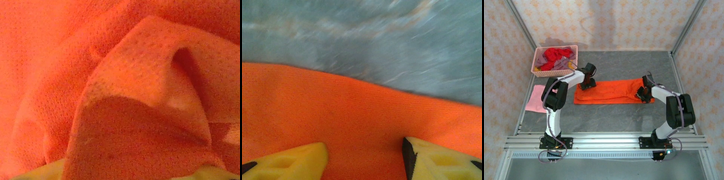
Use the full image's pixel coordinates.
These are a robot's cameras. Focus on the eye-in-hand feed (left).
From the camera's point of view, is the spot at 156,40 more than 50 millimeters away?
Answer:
Yep
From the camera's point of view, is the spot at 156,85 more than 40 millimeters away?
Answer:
Yep
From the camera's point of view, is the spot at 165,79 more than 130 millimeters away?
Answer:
Nope
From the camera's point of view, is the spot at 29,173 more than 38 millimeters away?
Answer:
Yep
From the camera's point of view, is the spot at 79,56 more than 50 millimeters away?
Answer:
Yep
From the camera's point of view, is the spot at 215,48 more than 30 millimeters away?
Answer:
Yep
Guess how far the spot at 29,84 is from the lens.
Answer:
105 millimeters
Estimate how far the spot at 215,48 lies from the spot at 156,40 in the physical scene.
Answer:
19 millimeters
